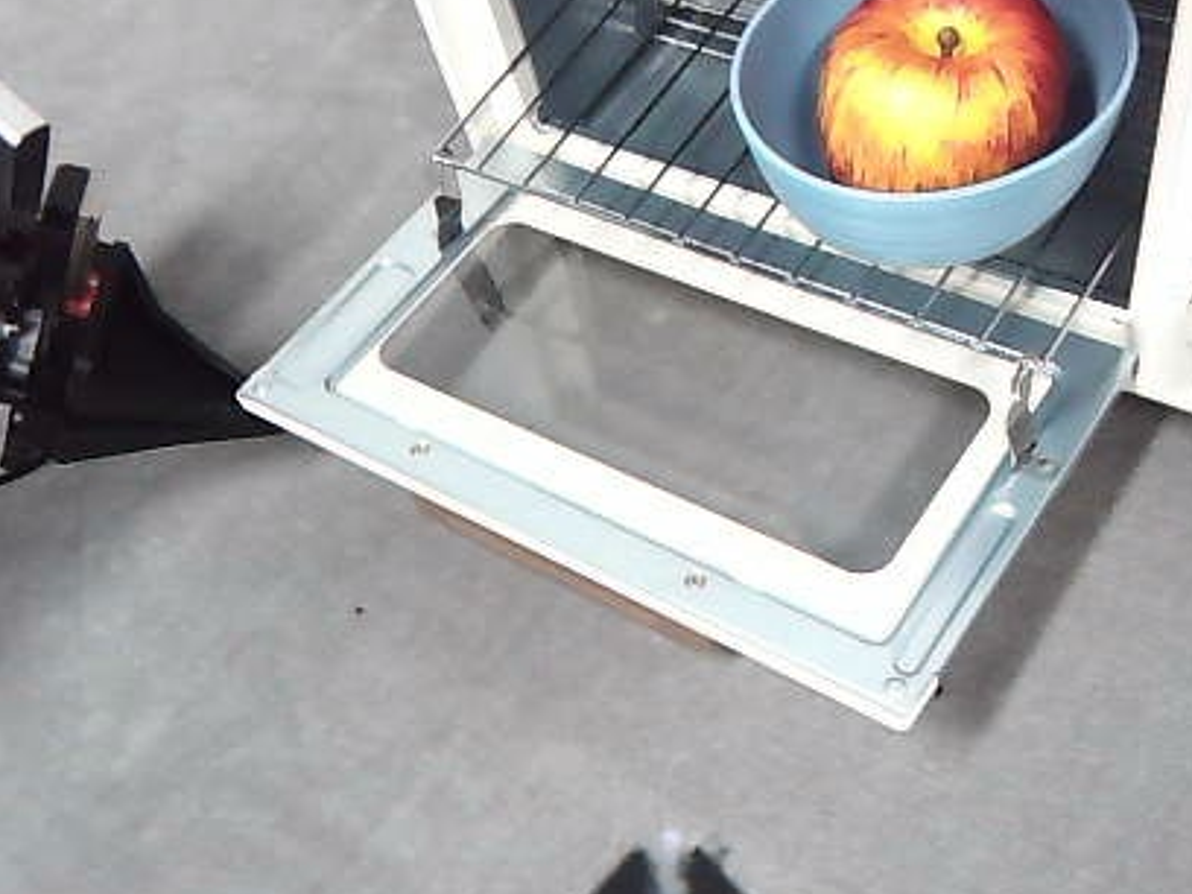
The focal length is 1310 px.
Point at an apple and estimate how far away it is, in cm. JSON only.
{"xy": [945, 89], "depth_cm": 37.5}
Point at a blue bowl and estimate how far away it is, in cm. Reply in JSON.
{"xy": [956, 223], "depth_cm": 37.5}
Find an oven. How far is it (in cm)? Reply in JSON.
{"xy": [787, 442], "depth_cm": 51.0}
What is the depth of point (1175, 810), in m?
0.411
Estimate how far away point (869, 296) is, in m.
0.479
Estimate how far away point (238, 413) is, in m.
0.528
